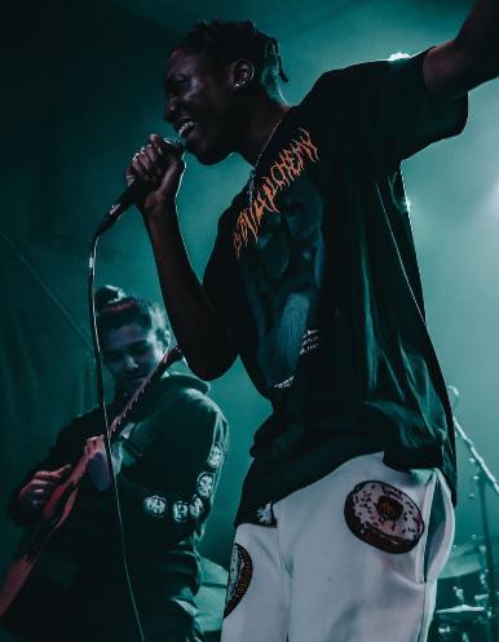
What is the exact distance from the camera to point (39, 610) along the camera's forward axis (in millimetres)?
3777

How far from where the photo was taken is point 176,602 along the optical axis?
11.7 feet

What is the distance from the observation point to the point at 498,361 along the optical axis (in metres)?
8.86

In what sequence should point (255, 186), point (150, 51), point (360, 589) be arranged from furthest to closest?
point (150, 51)
point (255, 186)
point (360, 589)

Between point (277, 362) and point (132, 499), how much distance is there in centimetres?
191

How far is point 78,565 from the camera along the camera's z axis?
3.74 metres

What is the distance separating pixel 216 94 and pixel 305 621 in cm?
130

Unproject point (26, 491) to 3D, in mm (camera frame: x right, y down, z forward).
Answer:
(-891, 677, 4191)

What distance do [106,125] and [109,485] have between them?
3.55m

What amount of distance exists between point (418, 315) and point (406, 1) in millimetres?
5826

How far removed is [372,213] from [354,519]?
623 mm

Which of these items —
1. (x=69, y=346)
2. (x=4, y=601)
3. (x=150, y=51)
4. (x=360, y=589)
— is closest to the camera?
(x=360, y=589)

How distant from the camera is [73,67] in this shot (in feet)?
21.8

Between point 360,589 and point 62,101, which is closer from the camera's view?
point 360,589

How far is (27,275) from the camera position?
5.98 meters

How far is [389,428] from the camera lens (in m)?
1.64

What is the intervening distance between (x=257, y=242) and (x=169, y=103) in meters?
0.57

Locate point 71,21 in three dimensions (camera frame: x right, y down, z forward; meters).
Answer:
(-1.21, -2.04, 6.78)

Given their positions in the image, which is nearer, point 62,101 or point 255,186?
point 255,186

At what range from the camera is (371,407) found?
1.66 m

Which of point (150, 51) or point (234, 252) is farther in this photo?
point (150, 51)

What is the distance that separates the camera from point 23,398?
575cm

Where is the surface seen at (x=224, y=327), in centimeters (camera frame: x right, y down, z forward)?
(-5, 1, 224)
